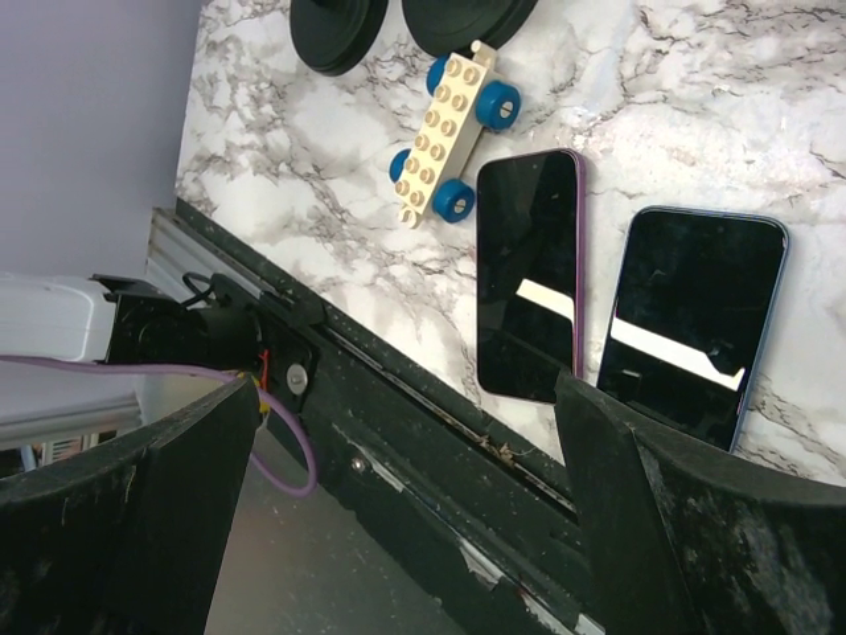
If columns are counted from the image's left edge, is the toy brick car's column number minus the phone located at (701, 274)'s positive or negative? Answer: Negative.
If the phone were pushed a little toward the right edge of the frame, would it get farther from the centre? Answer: Yes.
